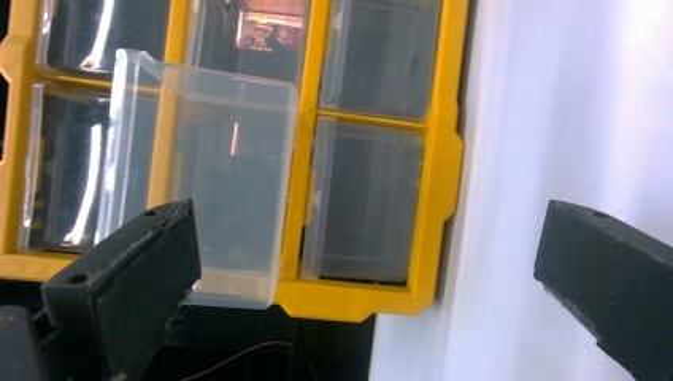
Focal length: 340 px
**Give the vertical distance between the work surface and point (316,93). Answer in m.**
0.110 metres

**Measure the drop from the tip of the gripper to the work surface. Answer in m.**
0.088 metres

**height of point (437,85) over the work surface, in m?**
0.025 metres

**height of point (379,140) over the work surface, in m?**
0.060 metres

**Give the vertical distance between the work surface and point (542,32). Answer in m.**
0.000 metres

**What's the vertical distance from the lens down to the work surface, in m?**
0.109 metres

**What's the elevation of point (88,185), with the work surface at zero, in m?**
0.262 metres

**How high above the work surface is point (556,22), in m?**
0.000 metres

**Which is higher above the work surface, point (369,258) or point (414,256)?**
Point (369,258)

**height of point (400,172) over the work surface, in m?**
0.041 metres

